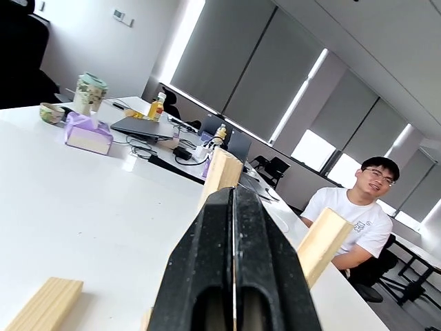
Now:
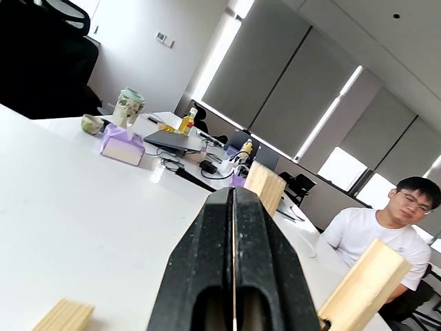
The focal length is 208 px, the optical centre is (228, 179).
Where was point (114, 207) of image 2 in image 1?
[86, 198]
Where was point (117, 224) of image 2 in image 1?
[91, 213]
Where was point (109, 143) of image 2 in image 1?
[73, 133]
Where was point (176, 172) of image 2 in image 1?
[148, 159]
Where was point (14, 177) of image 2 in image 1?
out of view
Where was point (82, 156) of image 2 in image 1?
[45, 147]
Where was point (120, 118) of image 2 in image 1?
[82, 105]
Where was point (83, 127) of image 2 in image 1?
[42, 116]
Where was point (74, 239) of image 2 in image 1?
[48, 230]
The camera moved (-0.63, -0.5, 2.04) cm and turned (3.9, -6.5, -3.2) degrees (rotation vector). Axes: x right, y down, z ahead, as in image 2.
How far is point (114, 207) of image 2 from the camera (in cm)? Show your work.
Same point in image 1: (86, 198)
Lens distortion: small
Without the rotation = (86, 198) rotated by (-3.9, 6.5, 3.2) degrees = (116, 204)
Parallax in y = 204 - 207 = -3 px, too small to triangulate
Estimated depth ~ 39.9 cm
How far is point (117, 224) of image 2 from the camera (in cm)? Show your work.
Same point in image 1: (91, 213)
Lens distortion: small
Without the rotation = (91, 213) rotated by (-3.9, 6.5, 3.2) degrees = (119, 218)
Parallax in y = 218 - 224 = -6 px, too small to triangulate
Estimated depth ~ 36.6 cm
